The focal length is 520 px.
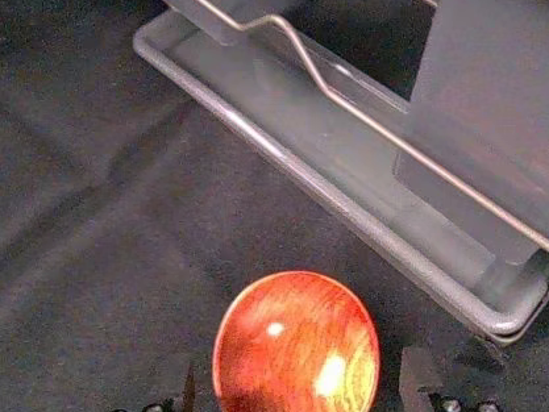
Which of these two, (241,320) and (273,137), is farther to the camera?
(273,137)

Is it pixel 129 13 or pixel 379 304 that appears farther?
pixel 129 13

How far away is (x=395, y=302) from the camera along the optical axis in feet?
0.741

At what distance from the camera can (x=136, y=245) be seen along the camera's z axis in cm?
24.0

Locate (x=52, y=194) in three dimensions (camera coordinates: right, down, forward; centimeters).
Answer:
(-11.0, -0.6, 25.3)

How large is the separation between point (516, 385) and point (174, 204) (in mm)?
165

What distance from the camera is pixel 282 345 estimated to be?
0.643 feet

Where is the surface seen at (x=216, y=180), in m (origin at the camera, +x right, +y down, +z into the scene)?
(-0.028, -0.012, 0.253)

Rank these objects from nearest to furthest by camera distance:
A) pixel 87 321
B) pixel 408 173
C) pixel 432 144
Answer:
pixel 432 144, pixel 408 173, pixel 87 321

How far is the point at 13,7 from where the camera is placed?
31.7 cm

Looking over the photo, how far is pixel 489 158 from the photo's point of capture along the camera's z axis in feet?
0.525

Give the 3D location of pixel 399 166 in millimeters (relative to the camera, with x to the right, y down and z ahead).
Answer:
(48, -15, 201)

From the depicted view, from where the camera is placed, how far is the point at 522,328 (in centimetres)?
21.3

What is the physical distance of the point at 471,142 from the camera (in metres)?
0.161

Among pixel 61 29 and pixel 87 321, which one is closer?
pixel 87 321

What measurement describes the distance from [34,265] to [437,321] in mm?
181

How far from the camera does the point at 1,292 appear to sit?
0.232 metres

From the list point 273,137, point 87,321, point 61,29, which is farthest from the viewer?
point 61,29

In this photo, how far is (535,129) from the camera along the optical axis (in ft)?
0.454

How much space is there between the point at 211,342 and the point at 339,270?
0.208ft

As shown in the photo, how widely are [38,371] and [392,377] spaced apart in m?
0.146

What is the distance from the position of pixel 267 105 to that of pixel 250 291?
10.5 cm
